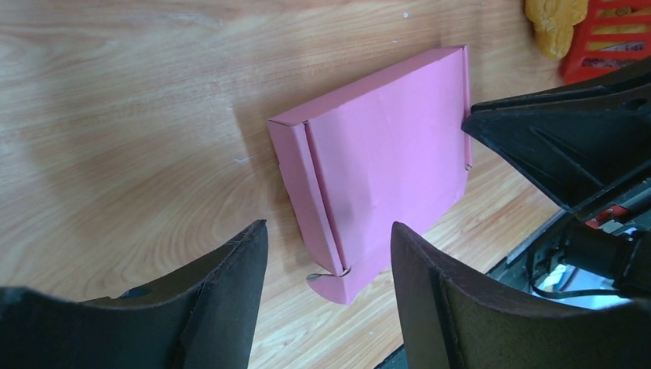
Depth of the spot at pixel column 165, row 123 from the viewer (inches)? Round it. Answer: 5in
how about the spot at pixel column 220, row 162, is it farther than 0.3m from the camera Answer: No
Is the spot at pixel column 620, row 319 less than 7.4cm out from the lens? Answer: Yes
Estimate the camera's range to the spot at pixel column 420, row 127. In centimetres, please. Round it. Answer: 18cm
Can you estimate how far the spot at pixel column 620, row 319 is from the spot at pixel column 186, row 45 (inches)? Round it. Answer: 6in
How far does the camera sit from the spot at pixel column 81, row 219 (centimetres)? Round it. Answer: 12cm
